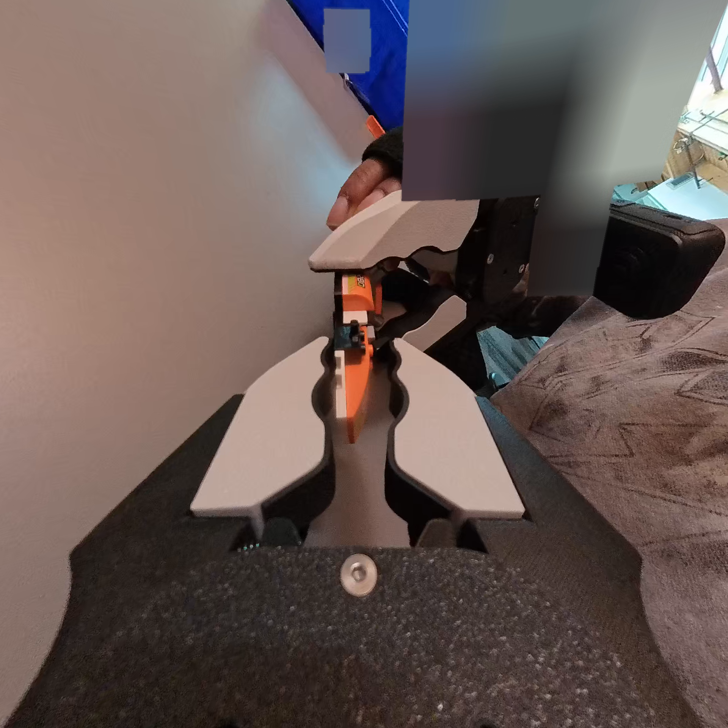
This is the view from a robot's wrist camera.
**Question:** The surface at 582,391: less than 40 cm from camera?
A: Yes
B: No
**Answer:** A

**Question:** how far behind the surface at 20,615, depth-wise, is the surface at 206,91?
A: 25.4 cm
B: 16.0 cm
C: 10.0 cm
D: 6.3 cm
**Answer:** B

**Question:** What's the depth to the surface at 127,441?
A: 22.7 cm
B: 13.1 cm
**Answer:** B

